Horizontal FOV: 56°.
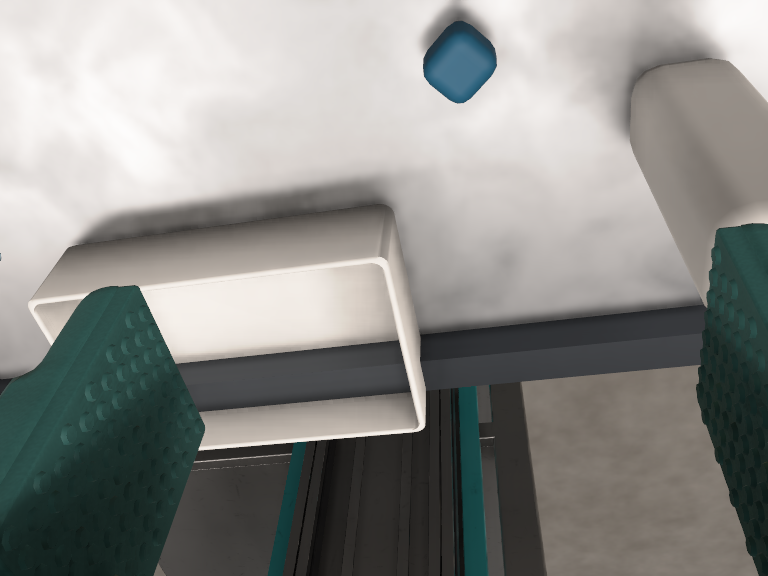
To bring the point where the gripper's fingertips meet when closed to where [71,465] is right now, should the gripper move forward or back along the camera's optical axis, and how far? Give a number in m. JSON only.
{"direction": "back", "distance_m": 0.027}

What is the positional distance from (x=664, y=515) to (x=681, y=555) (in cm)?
19.8

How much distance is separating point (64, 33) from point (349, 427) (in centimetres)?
26.6

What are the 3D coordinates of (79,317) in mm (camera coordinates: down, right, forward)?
(5, -51, 121)

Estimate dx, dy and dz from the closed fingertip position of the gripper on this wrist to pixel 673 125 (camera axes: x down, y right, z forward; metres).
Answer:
(-0.076, 0.111, 0.168)

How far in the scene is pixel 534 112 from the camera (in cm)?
37.0

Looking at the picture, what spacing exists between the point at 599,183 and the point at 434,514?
1.416 feet

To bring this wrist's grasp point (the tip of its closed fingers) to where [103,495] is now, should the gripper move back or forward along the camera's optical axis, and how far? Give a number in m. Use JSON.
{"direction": "back", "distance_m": 0.020}

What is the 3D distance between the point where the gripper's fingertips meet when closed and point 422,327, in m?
0.330

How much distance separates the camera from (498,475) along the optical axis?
2.565 feet

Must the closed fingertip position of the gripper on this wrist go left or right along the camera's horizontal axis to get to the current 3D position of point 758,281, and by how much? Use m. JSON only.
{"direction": "right", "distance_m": 0.044}

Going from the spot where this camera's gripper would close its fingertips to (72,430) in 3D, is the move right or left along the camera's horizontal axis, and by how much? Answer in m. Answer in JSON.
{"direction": "left", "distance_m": 0.052}

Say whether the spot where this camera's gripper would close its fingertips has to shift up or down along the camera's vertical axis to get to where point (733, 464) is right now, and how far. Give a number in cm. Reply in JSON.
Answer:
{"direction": "down", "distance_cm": 1.8}

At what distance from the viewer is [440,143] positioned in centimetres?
38.3

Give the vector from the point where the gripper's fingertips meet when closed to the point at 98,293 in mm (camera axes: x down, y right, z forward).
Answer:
(-9, -56, -5)

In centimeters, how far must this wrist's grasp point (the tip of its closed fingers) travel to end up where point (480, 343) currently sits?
32.1

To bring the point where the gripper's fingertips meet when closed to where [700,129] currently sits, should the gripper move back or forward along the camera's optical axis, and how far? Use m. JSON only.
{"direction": "forward", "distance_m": 0.155}

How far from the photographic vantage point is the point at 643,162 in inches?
13.22

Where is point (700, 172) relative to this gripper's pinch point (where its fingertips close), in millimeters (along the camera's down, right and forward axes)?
(-52, 109, 137)

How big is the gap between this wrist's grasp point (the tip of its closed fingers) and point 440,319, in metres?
0.326
